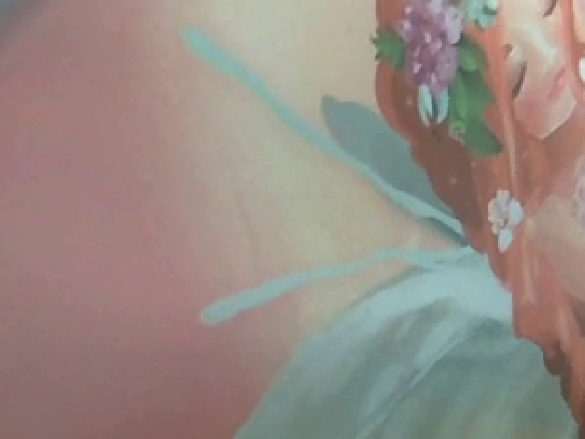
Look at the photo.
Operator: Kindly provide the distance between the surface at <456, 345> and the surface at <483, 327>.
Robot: approx. 0.005 meters
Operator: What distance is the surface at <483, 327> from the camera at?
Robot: approx. 0.098 meters
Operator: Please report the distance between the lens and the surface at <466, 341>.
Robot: approx. 0.096 meters
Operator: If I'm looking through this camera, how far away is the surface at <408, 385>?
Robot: approx. 0.091 meters
